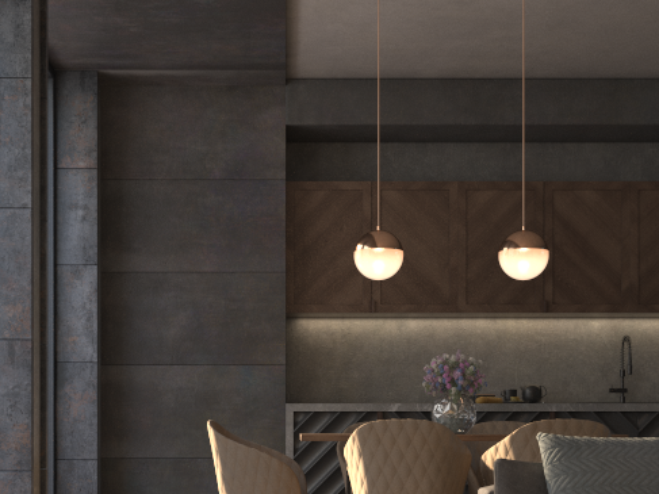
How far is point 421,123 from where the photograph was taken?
795cm

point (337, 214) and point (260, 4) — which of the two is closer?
point (260, 4)

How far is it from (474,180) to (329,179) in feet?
3.26

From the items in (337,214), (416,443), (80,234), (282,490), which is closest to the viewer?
(416,443)

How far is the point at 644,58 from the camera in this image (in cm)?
764

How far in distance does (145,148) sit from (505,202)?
7.80 feet

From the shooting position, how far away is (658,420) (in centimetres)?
764

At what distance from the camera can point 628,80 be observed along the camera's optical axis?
26.4 ft

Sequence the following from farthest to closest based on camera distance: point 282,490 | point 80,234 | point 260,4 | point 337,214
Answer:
point 337,214 → point 80,234 → point 260,4 → point 282,490

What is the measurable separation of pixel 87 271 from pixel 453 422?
2.82 m

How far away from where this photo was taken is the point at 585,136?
27.2 ft

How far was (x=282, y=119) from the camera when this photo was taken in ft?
26.0

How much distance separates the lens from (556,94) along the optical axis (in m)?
8.01

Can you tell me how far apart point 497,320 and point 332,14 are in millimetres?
2560

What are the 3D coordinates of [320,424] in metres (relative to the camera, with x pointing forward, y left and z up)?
(7.55, 0.06, -1.12)

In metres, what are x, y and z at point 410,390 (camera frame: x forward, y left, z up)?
(8.17, -0.56, -0.98)

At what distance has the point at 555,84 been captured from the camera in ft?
26.3

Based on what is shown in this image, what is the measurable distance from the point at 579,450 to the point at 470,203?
4105 millimetres

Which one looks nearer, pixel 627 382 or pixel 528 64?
pixel 528 64

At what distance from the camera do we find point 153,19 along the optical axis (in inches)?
263

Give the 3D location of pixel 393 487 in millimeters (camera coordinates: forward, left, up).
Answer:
(4893, -267, -995)

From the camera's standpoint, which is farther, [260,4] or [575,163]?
[575,163]

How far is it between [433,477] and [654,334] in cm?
386
